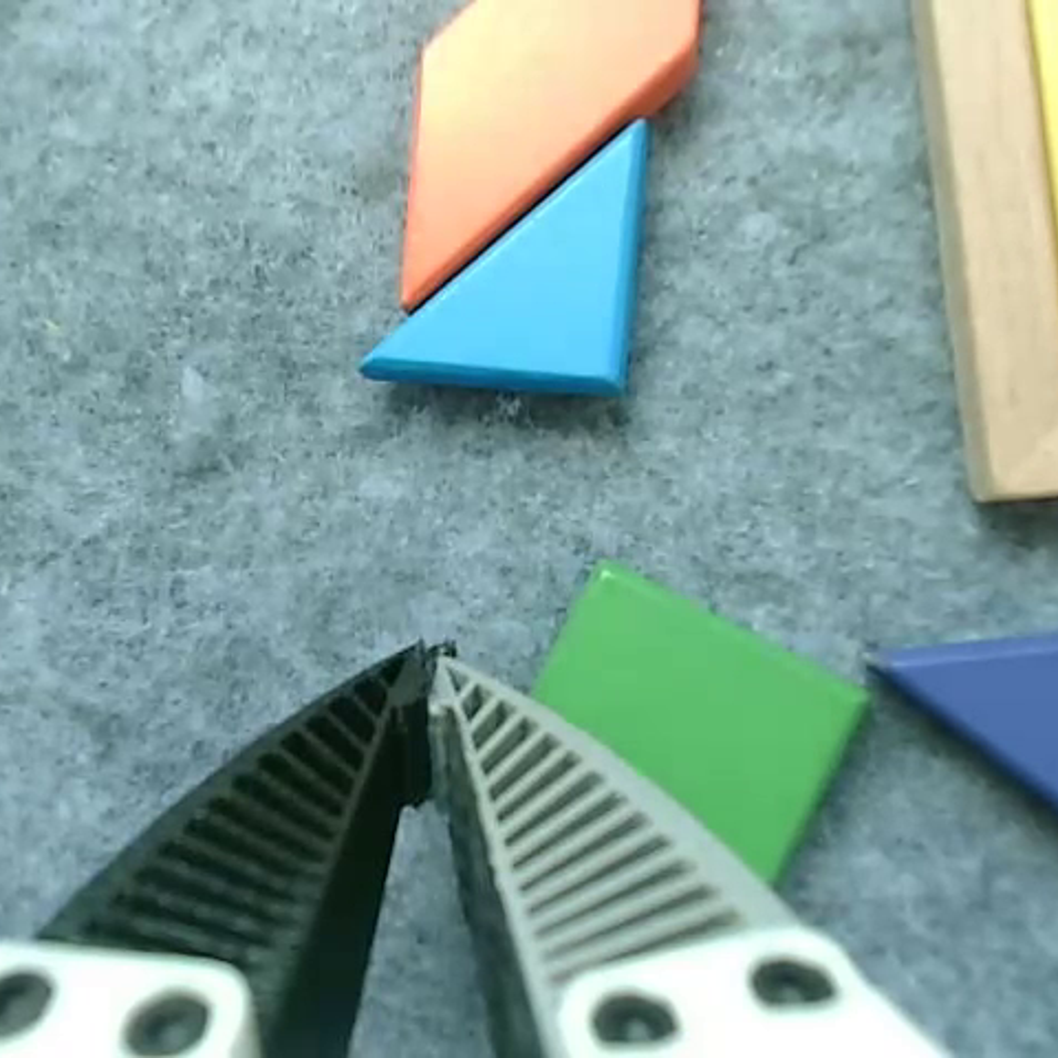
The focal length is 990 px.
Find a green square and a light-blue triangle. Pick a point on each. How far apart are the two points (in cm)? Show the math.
Green square: pixel (737, 726), depth ≈ 11.8 cm
Light-blue triangle: pixel (536, 314), depth ≈ 12.5 cm
Difference across the image ≈ 5.5 cm
Depth difference = 12.5 - 11.8 = 0.7 cm
Total distance = sqrt(difference across the image^2 + depth difference^2) = sqrt(5.5^2 + 0.7^2) = 5.5 cm
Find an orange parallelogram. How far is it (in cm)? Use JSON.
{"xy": [527, 82], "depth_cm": 12.7}
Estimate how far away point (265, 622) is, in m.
0.138
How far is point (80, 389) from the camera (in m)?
0.144
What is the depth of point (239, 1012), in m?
0.070
